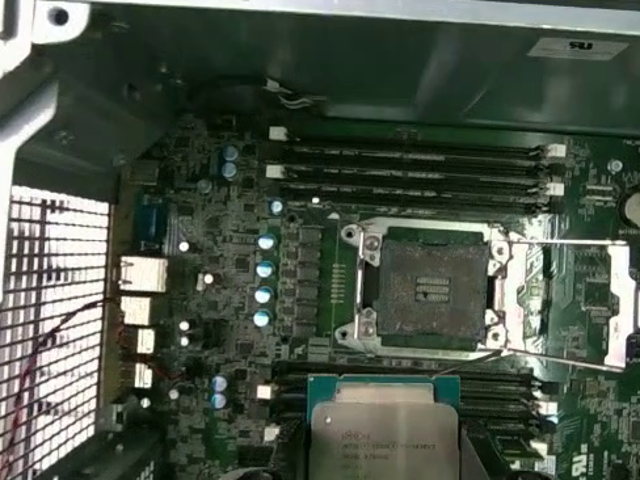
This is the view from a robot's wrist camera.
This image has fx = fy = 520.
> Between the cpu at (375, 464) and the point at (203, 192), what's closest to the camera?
The cpu at (375, 464).
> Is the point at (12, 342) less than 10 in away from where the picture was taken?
Yep.
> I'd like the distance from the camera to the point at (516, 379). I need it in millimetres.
280 mm.
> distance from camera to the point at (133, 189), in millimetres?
279 mm.
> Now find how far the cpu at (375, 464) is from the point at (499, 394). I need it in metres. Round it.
0.16 m.
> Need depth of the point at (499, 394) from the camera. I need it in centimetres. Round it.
28 cm.
